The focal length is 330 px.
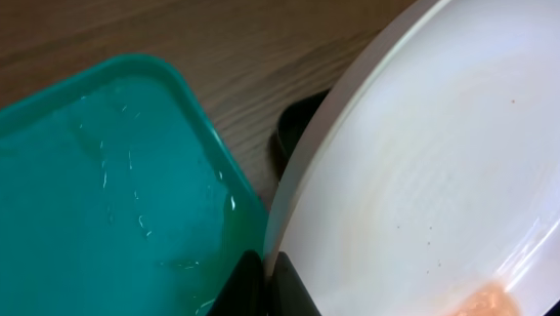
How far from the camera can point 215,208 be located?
0.938 ft

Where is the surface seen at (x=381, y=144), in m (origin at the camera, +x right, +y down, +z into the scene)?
(0.033, -0.005, 0.112)

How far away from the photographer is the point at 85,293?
0.255 meters

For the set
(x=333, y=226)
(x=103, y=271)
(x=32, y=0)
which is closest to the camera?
(x=333, y=226)

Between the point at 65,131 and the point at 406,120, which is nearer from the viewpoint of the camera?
the point at 406,120

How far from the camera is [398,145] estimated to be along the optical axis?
0.114 metres

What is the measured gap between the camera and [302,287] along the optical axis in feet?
0.238

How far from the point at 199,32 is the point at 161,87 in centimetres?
7.0

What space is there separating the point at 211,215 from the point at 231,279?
21.5 centimetres

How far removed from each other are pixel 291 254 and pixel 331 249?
16 millimetres

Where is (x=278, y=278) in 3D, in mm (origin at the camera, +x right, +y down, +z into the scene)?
(0, 27, 76)

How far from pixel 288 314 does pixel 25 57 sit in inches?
13.49

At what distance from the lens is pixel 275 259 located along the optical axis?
0.285 ft

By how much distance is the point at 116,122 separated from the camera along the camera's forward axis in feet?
0.933

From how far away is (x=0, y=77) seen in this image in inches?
10.92

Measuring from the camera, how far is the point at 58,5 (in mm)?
299

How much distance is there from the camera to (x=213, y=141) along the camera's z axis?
0.287m

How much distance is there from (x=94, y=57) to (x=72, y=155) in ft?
0.306

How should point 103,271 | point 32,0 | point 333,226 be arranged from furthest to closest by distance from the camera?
point 32,0 → point 103,271 → point 333,226

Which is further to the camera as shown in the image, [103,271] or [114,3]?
[114,3]

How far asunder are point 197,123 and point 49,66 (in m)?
0.145

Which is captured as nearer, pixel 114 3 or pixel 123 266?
pixel 123 266

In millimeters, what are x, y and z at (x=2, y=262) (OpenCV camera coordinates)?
(-217, 81, 249)
